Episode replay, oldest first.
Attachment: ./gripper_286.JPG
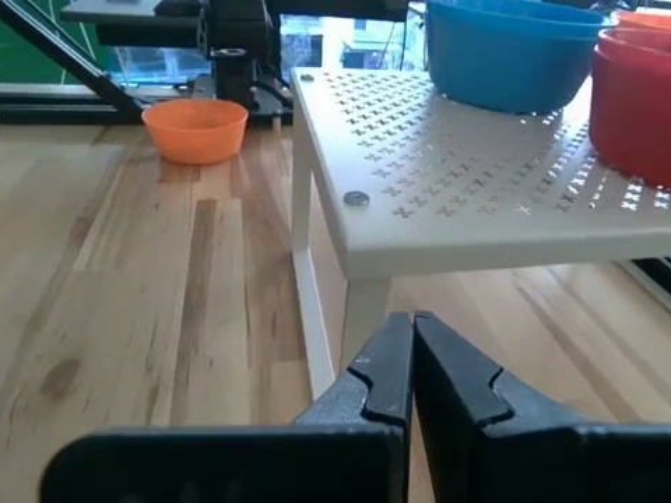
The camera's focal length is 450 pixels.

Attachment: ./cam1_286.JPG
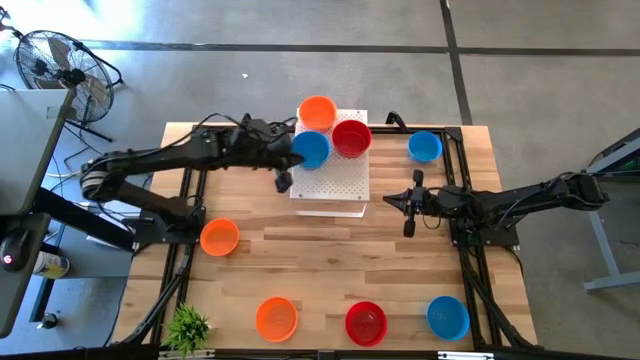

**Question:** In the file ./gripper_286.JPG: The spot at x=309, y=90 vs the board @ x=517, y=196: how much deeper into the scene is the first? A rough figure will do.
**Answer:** About 107mm

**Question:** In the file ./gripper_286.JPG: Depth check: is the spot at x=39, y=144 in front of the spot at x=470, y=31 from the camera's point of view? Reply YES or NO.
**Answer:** NO

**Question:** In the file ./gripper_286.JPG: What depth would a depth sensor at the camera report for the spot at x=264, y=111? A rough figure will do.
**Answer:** About 651mm

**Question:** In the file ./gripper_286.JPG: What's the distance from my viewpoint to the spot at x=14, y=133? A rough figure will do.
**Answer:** About 592mm

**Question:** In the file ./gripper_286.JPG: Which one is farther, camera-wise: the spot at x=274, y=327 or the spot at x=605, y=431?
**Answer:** The spot at x=274, y=327

